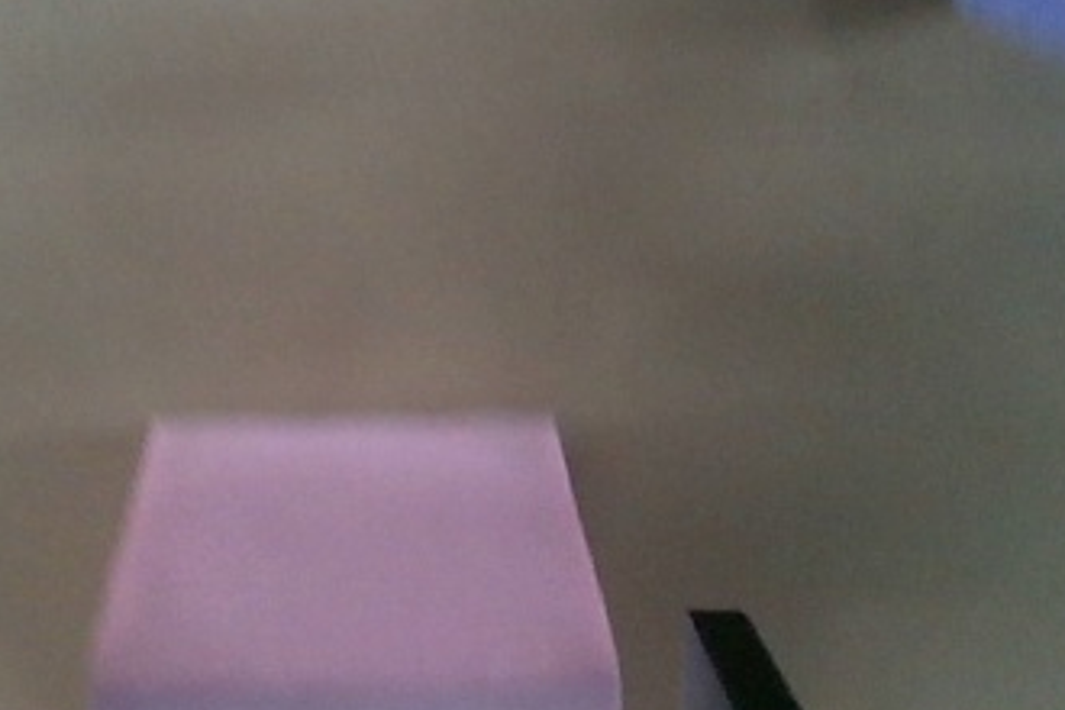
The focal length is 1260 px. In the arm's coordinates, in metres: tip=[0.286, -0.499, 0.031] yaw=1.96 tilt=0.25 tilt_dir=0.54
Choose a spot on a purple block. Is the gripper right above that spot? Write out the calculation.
Purple block: pixel (359, 698)
Where the gripper would land: (315, 670)
Offset right in the picture ≈ 0.006 m
Offset up in the picture ≈ 0.016 m, ignoring height (the point only appears below the landing spot because of the viewpoint)
Picture right, in the arm's axes = (cos(yaw), sin(yaw)) = (cos(1.96), sin(1.96)) = (-0.379, 0.925)
Picture up, in the arm's axes = (-sin(yaw), cos(yaw)) = (-0.925, -0.379)
Move = offset right × picture right + offset up × picture up = 0.006 × (-0.379, 0.925) + 0.016 × (-0.925, -0.379) = (-0.017, -0.001) m
Target = tip + move = (0.286, -0.499) + (-0.017, -0.001) = (0.269, -0.500) m
Length of the move = √((-0.017)² + (-0.001)²) = 0.017 m
Lined up (within 0.02 m)? 0.017 < 0.02, so yes
